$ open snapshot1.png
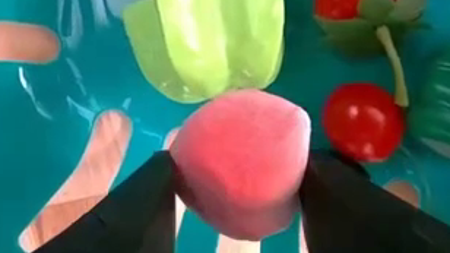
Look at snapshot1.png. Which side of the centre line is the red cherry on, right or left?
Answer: Right.
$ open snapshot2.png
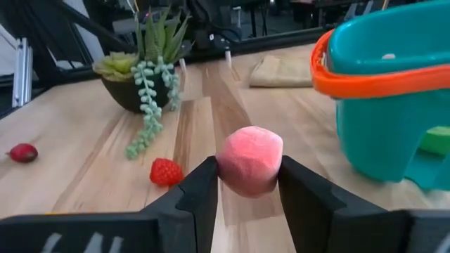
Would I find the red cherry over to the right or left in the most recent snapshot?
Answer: Left.
